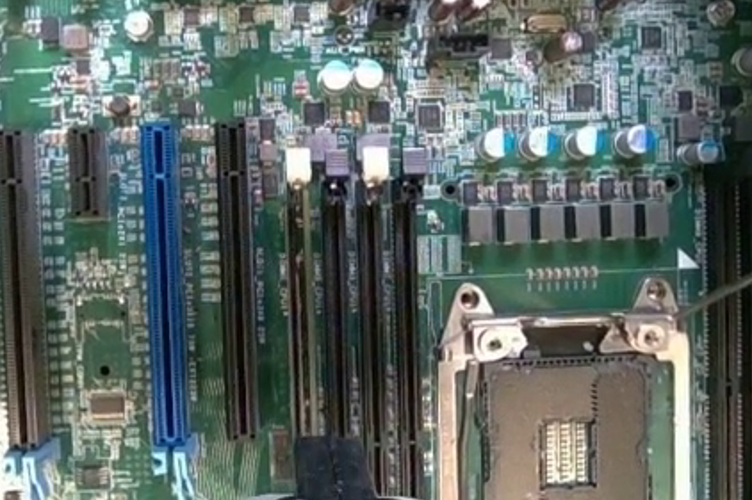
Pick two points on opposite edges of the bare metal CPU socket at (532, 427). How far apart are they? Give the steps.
True span ~ 7.8 cm
Edges: (437, 431), (690, 423)
Span in the image = sqrt((690 - 437)**2 + (431 - 423)**2) = 253 px
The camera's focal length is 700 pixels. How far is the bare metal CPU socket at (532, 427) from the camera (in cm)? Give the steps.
Distance = focal length * true span / span in the image = 700 * 7.8 / 253 = 21.6 cm
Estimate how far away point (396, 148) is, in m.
0.21
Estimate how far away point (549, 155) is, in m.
0.21
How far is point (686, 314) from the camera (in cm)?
20.3
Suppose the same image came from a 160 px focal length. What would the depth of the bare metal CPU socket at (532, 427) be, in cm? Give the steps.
Distance = focal length * true span / span in the image = 160 * 7.8 / 253 = 4.9 cm
